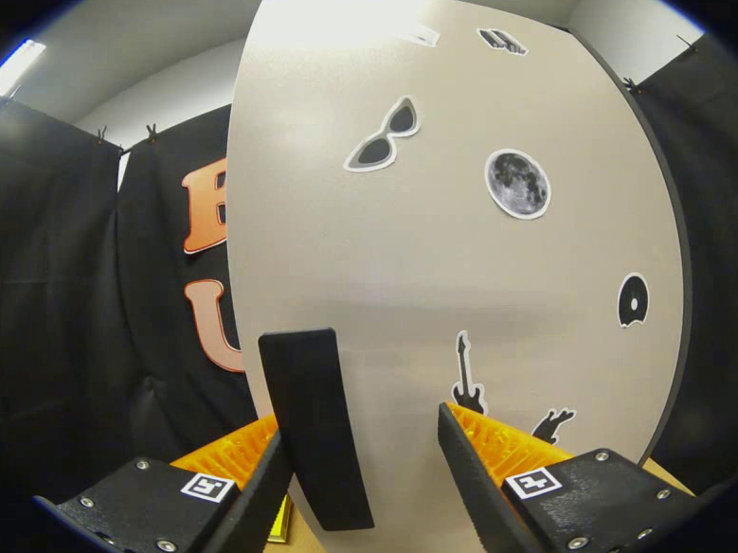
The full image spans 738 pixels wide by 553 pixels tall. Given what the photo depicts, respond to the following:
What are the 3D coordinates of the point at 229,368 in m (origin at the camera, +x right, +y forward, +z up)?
(-0.380, 0.751, -0.286)

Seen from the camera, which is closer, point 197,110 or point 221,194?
point 221,194

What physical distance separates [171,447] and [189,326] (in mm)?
469

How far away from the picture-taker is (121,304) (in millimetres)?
744

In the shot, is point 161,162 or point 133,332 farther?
point 161,162

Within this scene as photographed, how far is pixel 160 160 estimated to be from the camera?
0.85m

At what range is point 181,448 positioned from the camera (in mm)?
697

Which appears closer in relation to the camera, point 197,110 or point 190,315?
point 190,315

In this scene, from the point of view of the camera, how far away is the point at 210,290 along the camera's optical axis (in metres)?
0.77

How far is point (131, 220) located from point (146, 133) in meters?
0.52

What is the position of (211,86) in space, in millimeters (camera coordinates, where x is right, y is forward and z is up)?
(-722, 1022, 998)

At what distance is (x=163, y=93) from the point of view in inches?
42.64

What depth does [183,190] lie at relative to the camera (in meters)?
0.82

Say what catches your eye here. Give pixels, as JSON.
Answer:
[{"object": "shoe cabinet door", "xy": [440, 286]}]

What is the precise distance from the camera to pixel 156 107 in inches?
40.91

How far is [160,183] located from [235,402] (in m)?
0.84

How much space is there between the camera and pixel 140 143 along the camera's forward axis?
890mm

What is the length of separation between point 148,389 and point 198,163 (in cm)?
82.8
